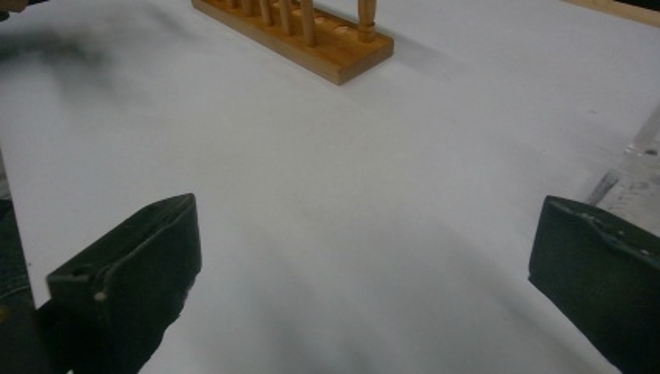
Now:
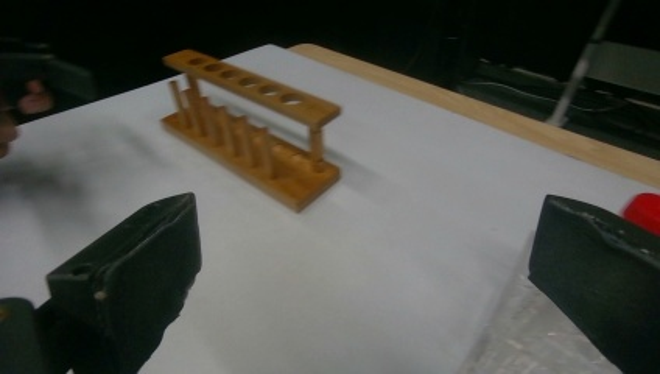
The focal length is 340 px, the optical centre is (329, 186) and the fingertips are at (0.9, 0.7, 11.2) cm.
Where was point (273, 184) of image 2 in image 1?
[311, 52]
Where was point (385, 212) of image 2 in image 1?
[449, 89]
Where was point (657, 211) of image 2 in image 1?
out of view
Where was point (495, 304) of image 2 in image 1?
[592, 188]
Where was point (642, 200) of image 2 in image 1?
out of view
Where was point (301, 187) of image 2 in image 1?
[345, 55]
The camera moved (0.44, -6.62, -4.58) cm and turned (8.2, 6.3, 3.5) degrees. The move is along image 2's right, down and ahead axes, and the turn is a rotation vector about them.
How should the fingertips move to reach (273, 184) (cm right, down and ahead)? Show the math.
In image 1: (311, 52)
Lens distortion: small
With the camera's turn undone = (311, 52) rotated by (-8.2, -6.3, -3.5) degrees = (268, 107)
Parallax in y = 107 - 184 = -77 px
Pixels from centre = 107 - 186 = -79 px
Depth = (focal length * move down - pixels from centre * move ahead) / parallax = (340 * (-6.62) - (-79) * (-4.58)) / (-77) = (-2250.8 - 361.82) / (-77) = -2612.62 / (-77) = 33.9 cm
Right of the camera = (x - centre x) * depth / focal length = (273 - 329) * 33.9 / 340 = -5.6 cm
Down from the camera = (y - centre y) * depth / focal length = (184 - 186) * 33.9 / 340 = -0.2 cm
From the fingertips = (right, down, depth) - fingertips = (-5.6, -0.2, 33.9) - (0.9, 0.7, 11.2) = (-6.5, -0.9, 22.7) cm
Between the fingers? no
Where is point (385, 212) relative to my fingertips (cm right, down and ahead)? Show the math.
In image 1: (449, 89)
Lens distortion: small
With the camera's turn undone = (449, 89) rotated by (-8.2, -6.3, -3.5) degrees = (401, 136)
Parallax in y = 136 - 212 = -76 px
Pixels from centre = 136 - 186 = -50 px
Depth = (focal length * move down - pixels from centre * move ahead) / parallax = (340 * (-6.62) - (-50) * (-4.58)) / (-76) = (-2250.8 - 229) / (-76) = -2479.8 / (-76) = 32.6 cm
Right of the camera = (x - centre x) * depth / focal length = (385 - 329) * 32.6 / 340 = 5.4 cm
Down from the camera = (y - centre y) * depth / focal length = (212 - 186) * 32.6 / 340 = 2.5 cm
From the fingertips = (right, down, depth) - fingertips = (5.4, 2.5, 32.6) - (0.9, 0.7, 11.2) = (4.5, 1.8, 21.4) cm
Between the fingers? no
